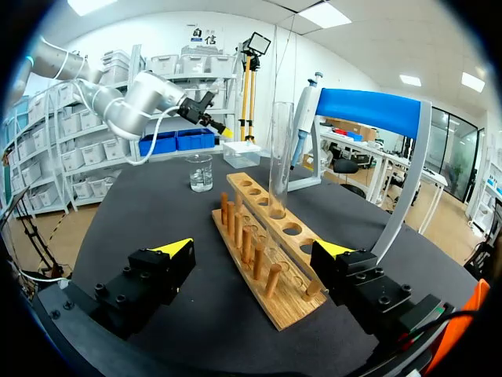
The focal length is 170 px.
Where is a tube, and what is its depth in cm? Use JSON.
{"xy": [283, 109], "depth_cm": 14.0}
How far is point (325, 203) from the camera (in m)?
0.377
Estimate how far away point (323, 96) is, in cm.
29.9
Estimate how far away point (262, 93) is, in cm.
232.3
